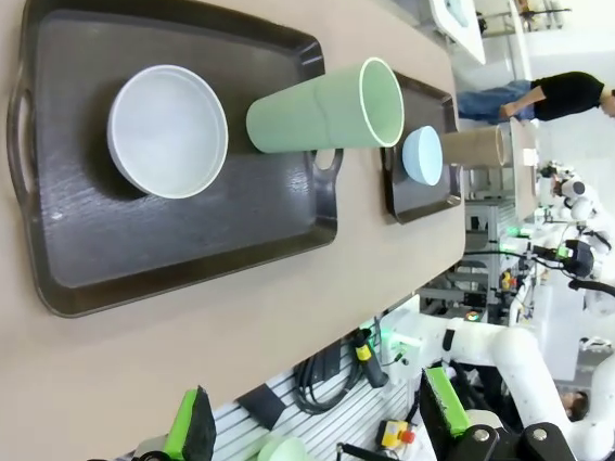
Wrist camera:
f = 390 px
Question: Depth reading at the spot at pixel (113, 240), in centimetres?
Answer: 32.9 cm

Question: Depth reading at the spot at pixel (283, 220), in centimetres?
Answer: 53.2 cm

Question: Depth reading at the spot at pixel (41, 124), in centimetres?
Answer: 26.8 cm

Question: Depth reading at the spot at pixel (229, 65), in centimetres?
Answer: 44.0 cm

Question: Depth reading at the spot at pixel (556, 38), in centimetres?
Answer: 292.6 cm

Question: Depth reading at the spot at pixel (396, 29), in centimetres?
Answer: 77.6 cm

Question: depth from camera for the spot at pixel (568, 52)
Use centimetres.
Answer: 289.7 cm

